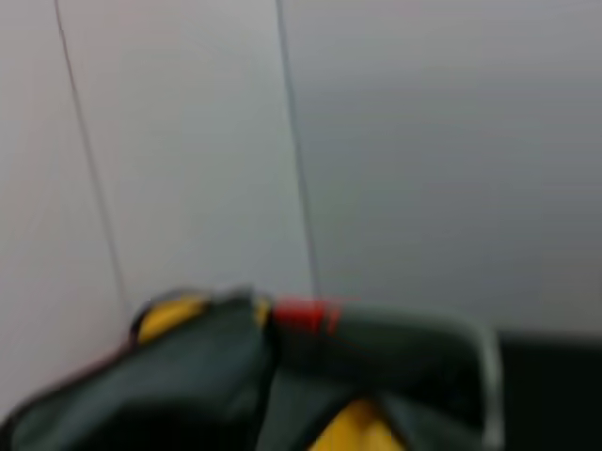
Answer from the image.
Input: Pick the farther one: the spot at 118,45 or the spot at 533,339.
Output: the spot at 533,339
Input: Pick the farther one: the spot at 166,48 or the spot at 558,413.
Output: the spot at 558,413
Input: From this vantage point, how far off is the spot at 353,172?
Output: about 25.3 inches
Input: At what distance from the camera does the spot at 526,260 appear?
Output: about 24.3 inches
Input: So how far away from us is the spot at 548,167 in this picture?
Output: about 23.0 inches
